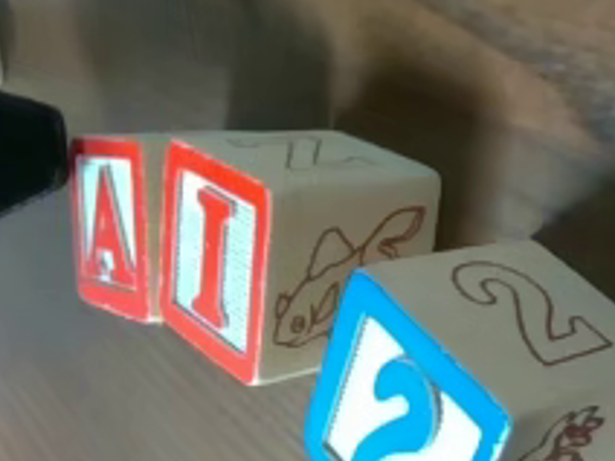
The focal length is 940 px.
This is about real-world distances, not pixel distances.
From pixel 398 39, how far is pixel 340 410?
0.062 metres

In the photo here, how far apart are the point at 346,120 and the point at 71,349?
14.5 cm

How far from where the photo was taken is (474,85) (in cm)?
13.5

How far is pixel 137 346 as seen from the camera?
242mm

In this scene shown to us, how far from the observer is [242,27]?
0.187 m

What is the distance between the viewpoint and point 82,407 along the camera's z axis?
27.6 cm

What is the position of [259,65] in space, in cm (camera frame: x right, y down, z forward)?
(-0.8, -3.1, 18.3)

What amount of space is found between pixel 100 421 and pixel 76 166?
11.2 cm

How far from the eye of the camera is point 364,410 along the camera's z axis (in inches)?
4.42

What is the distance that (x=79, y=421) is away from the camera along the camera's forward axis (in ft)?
0.916

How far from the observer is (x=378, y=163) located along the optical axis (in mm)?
143

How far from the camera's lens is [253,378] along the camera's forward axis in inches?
5.31

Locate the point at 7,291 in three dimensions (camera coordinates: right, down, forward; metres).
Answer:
(-0.088, 0.018, 0.318)

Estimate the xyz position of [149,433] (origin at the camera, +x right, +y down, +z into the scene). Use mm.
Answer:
(-36, 49, 242)

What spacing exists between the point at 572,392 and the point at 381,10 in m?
0.077

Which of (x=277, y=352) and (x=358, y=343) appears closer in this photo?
(x=358, y=343)

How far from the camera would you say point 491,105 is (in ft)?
0.434

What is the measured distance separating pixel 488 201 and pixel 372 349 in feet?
0.118
